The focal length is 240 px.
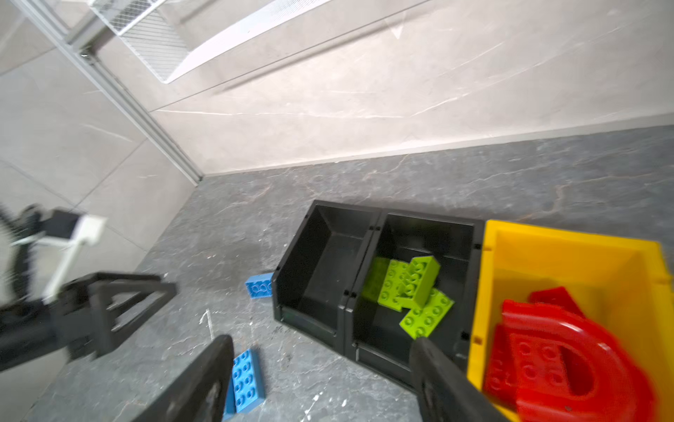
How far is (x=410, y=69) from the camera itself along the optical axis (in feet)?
1.35

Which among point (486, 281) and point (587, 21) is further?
point (587, 21)

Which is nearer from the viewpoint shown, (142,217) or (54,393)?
(54,393)

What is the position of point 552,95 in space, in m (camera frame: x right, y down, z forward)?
(0.364, -0.171, 0.373)

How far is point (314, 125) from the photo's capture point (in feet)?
1.83

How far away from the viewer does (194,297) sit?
487mm

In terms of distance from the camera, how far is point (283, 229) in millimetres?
503

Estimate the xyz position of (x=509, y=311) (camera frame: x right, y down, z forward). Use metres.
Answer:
(0.171, 0.086, 0.216)

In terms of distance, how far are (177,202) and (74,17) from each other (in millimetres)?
494

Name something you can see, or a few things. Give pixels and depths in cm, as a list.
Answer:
- yellow bin (547, 248): 23.7 cm

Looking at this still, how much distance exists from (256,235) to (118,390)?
351mm

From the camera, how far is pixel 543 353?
7.38 inches

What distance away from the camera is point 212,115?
2.119 ft

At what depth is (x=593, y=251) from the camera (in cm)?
21.6

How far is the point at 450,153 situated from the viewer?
44.9cm

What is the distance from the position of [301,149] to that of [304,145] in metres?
0.02

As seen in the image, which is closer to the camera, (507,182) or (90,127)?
(507,182)

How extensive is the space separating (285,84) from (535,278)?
520mm
